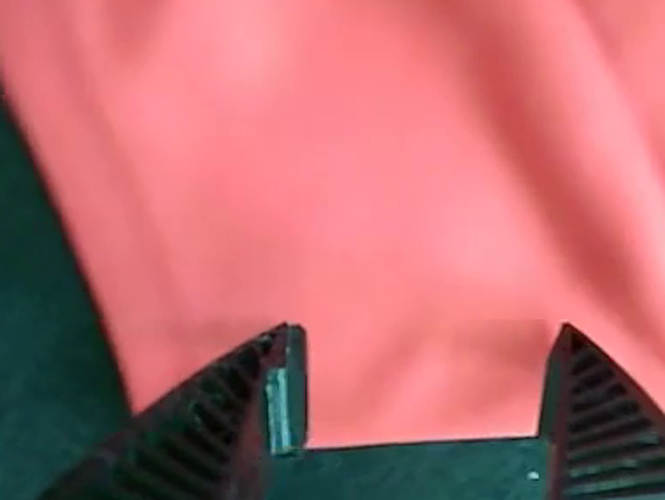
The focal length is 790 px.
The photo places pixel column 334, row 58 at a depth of 0.121 meters.
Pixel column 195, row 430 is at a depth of 0.101 meters.
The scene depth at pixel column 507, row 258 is 0.133 meters.
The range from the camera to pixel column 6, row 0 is 0.118 meters.
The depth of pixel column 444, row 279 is 0.135 meters.
